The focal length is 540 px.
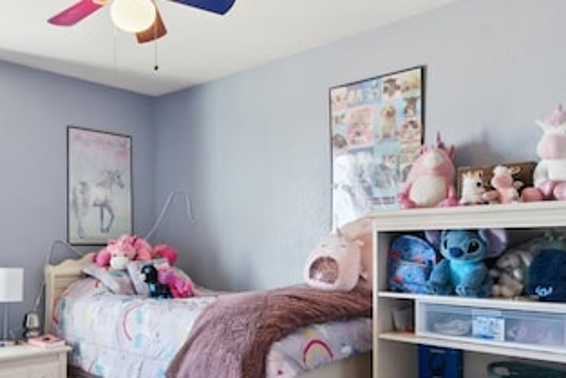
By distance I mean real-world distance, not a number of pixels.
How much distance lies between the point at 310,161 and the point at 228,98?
3.03ft

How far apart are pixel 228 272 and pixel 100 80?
177cm

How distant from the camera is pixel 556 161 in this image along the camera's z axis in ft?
7.81

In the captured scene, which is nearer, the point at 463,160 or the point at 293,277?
the point at 463,160

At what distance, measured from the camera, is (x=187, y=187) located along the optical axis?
436 centimetres

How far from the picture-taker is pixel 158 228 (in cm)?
452

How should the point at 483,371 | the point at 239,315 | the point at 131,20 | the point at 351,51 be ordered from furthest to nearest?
1. the point at 351,51
2. the point at 483,371
3. the point at 239,315
4. the point at 131,20

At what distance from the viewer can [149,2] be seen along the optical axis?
195 centimetres

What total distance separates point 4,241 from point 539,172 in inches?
124

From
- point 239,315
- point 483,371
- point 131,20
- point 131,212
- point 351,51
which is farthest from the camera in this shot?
point 131,212

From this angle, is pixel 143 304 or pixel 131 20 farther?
pixel 143 304

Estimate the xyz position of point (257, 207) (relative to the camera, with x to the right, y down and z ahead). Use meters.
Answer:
(-0.20, 0.14, 3.89)

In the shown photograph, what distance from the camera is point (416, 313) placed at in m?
2.50

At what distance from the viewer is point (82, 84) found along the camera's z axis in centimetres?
408

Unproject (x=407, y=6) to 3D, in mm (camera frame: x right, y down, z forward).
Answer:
(626, -942, 3093)

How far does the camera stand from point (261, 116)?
3911mm

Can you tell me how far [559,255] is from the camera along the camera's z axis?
7.39 ft

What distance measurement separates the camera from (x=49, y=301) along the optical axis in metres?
3.55

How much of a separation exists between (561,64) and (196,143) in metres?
2.51

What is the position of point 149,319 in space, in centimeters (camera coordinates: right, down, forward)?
(-73, 71, 280)

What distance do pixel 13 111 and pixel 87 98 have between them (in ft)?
2.05

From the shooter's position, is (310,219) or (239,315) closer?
(239,315)

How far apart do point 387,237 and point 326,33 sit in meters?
1.38
